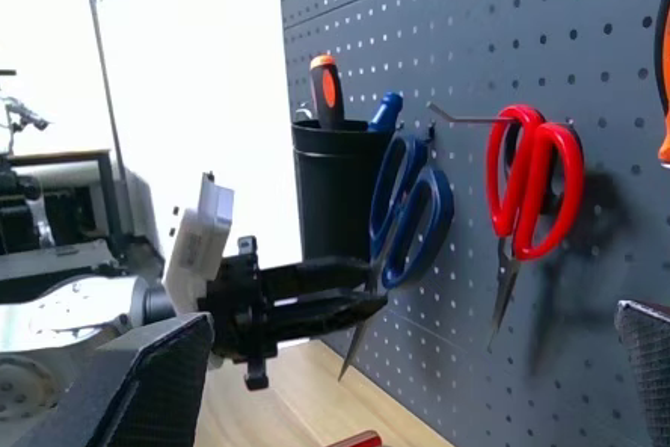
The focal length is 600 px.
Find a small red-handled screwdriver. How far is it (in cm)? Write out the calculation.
Location: (326, 80)
Opposite edges: (321, 56), (332, 128)
Size in the image = √((332 - 321)² + (128 - 56)²) = 73 px
Real size ≈ 5.7 cm
Depth = focal length × real size / size in the image = 600 × 5.7 / 73 = 46.8 cm
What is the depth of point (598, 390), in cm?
36.0
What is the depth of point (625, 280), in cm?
32.2
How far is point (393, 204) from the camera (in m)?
0.47
